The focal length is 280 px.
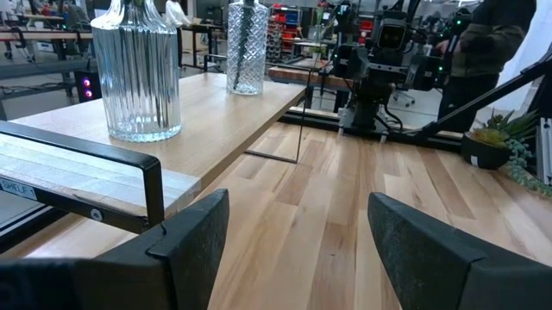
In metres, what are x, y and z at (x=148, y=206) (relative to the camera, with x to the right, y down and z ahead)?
(-0.065, 0.025, 0.140)

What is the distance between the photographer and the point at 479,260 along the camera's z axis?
60mm

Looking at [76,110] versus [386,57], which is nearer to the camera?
[76,110]

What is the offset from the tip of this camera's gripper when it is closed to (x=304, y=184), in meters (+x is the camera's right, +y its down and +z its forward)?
(0.040, 0.032, 0.406)

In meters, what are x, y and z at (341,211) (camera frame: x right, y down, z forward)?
(0.100, 0.086, 0.443)

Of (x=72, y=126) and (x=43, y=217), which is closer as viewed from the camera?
(x=72, y=126)

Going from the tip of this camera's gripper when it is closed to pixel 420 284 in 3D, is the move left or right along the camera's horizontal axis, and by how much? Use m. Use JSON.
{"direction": "right", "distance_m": 0.029}

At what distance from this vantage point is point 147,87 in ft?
0.725

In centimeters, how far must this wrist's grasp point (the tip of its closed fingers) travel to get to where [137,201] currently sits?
10.1

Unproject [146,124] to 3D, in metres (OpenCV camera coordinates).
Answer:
(-0.110, -0.027, 0.231)

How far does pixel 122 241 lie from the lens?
0.340m

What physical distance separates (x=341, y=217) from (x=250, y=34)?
0.964ft

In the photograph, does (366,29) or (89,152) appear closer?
(89,152)

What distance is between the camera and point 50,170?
181 mm

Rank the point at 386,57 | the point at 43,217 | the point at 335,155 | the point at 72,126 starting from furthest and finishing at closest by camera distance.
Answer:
the point at 335,155 → the point at 386,57 → the point at 43,217 → the point at 72,126

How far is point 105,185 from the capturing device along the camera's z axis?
16.9 cm

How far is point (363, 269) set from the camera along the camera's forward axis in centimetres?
33.1

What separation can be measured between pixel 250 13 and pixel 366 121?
46.1cm

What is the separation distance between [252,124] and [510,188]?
58.3 cm

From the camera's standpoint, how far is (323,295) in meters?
0.291

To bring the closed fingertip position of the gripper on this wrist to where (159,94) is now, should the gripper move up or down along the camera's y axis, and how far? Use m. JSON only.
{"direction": "up", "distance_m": 0.071}

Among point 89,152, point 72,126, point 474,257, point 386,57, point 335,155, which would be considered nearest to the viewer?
point 474,257

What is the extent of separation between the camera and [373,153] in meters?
0.689

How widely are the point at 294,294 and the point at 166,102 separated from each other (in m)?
0.227

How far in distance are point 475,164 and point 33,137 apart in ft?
2.562

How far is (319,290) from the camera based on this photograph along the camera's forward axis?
29.8cm

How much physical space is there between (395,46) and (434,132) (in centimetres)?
28.1
